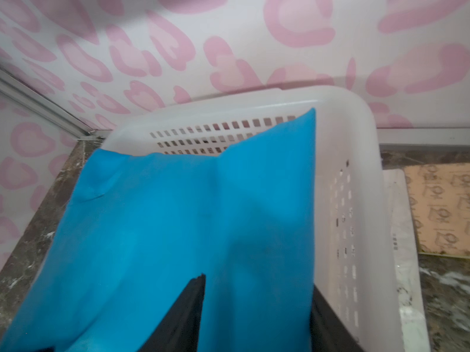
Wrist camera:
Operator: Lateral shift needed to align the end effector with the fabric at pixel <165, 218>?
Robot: I'd say 2.5 in left.
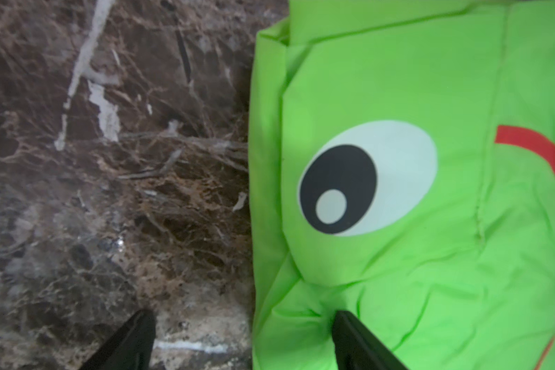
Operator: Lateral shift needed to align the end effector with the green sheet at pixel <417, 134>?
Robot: I'd say 2.4 in right.
